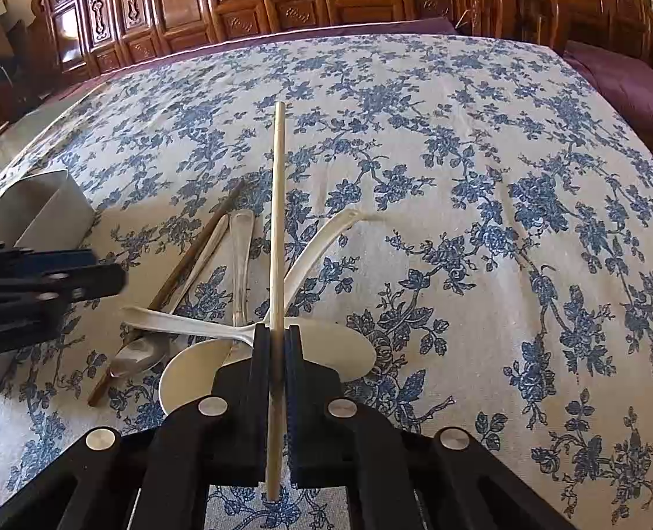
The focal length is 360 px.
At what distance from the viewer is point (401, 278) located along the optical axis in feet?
0.692

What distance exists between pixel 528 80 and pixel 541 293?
355 millimetres

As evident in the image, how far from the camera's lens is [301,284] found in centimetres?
21.5

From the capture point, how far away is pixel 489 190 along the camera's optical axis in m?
0.249

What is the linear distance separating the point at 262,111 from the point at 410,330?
0.309 m

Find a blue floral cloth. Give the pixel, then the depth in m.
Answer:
[511, 181], 0.255 m

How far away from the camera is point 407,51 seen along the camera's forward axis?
472mm

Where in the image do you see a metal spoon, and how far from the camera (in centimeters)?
(139,355), 19.2 centimeters

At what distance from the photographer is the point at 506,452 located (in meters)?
0.138

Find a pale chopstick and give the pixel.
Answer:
[278, 217]

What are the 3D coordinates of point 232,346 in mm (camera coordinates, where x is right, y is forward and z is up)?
(-48, 180, -43)

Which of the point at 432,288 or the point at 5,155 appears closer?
the point at 432,288

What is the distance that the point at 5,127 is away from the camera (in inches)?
43.03

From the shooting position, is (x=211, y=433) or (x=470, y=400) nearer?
(x=211, y=433)

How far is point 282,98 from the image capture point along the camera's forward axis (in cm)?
39.9

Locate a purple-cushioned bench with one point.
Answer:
(646,99)

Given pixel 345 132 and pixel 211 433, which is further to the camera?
pixel 345 132

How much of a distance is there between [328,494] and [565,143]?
0.351m

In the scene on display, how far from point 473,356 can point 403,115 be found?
255mm

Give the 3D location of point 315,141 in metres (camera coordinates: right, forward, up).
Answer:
(-0.009, 0.321, 0.114)

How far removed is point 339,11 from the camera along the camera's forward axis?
1018 millimetres
